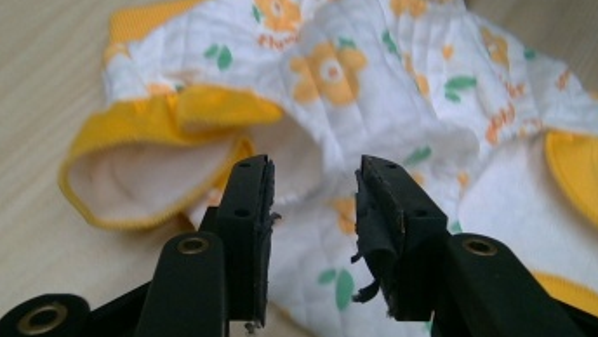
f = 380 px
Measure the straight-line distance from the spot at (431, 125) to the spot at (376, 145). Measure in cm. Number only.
2.5
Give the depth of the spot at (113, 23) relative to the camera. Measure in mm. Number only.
172
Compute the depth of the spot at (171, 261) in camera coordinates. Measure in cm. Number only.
6.5
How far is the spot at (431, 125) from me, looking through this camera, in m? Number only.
0.138
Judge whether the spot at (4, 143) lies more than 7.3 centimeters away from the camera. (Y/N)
Y
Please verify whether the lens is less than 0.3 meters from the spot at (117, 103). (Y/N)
Y
